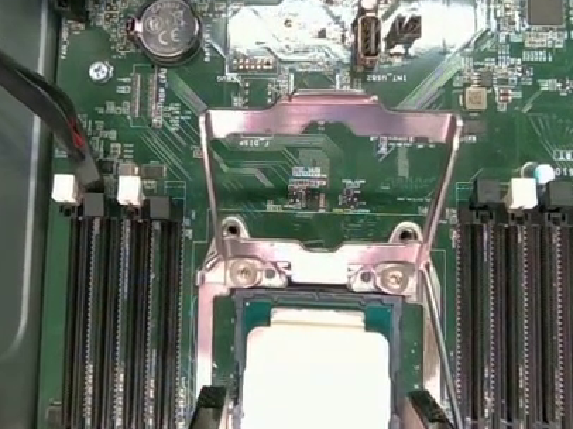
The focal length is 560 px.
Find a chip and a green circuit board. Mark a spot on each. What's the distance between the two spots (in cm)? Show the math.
Chip: pixel (545, 3), depth ≈ 17.9 cm
Green circuit board: pixel (520, 20), depth ≈ 18.0 cm
Offset in the image plane ≈ 1.0 cm
Depth offset = 18.0 − 17.9 = 0.1 cm
Total distance = √(offset in the image plane² + depth offset²) = √(1.0² + 0.1²) = 1.0 cm
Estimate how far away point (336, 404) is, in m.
0.165
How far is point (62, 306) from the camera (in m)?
0.184
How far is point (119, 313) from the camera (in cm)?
18.0
